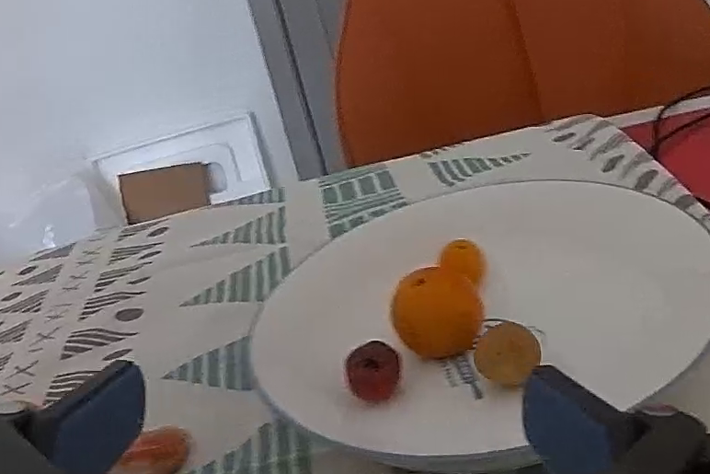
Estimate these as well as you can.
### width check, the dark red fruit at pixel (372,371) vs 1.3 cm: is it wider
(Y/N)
Y

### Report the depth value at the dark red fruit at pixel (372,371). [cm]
27.4 cm.

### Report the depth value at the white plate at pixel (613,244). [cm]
The camera is 30.9 cm from the white plate at pixel (613,244).

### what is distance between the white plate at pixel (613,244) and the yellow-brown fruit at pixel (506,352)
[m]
Best guess: 0.091 m.

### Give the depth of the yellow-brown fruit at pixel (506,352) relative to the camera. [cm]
The yellow-brown fruit at pixel (506,352) sits about 26.0 cm away.

